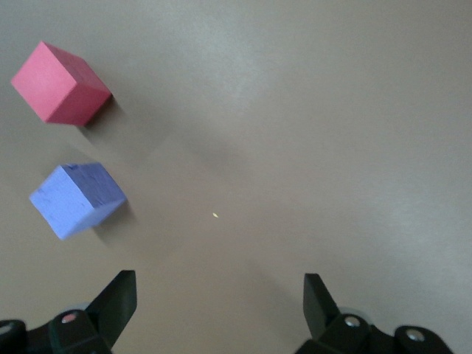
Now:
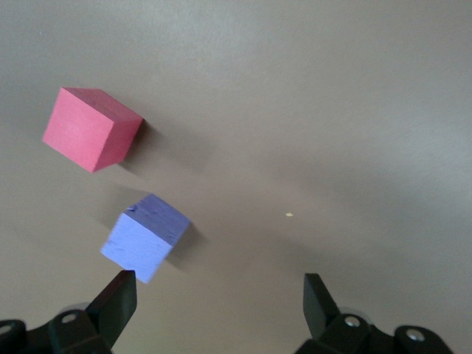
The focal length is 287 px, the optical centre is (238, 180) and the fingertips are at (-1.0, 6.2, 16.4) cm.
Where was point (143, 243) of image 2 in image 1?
[69, 199]
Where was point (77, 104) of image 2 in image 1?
[50, 59]
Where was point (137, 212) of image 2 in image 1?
[75, 171]
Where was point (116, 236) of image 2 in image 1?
[48, 186]
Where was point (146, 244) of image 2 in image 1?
[72, 201]
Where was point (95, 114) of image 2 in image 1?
[63, 72]
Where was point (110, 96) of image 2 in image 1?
[89, 66]
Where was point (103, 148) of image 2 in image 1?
[62, 103]
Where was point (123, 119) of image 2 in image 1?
[88, 85]
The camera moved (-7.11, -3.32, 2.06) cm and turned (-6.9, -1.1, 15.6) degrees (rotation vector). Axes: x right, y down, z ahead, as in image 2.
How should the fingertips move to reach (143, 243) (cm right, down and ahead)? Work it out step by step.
Match in image 1: (69, 199)
Lens distortion: small
Corrected for the turn = (69, 199) rotated by (6.9, 1.1, -15.6) degrees = (84, 208)
Shift in x = 84 - 143 = -59 px
Pixels from centre = 84 - 238 = -154 px
Depth = (focal length * move right - pixels from centre * move ahead) / shift = (287 * (-7.11) - (-154) * 2.06) / (-59) = (-2040.57 - (-317.24)) / (-59) = -1723.33 / (-59) = 29.2 cm
Right of the camera ≈ -9.8 cm
Down from the camera ≈ 6.5 cm
From the fingertips = (right, down, depth) - fingertips = (-9.8, 6.5, 29.2) - (-1.0, 6.2, 16.4) = (-8.8, 0.3, 12.8) cm
Is that point where the fingertips would close? no
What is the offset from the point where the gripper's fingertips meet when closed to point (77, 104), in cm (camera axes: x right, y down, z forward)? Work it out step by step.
Match in image 1: (50, 59)
Lens distortion: small
Corrected for the turn = (50, 59) rotated by (6.9, 1.1, -15.6) degrees = (18, 76)
Shift in x = 18 - 77 = -59 px
Pixels from centre = 18 - 238 = -220 px
Depth = (focal length * move right - pixels from centre * move ahead) / shift = (287 * (-7.11) - (-220) * 2.06) / (-59) = (-2040.57 - (-453.2)) / (-59) = -1587.37 / (-59) = 26.9 cm
Right of the camera ≈ -15.3 cm
Down from the camera ≈ -7.2 cm
From the fingertips = (right, down, depth) - fingertips = (-15.3, -7.2, 26.9) - (-1.0, 6.2, 16.4) = (-14.3, -13.4, 10.5) cm
Is that point where the fingertips would close? no
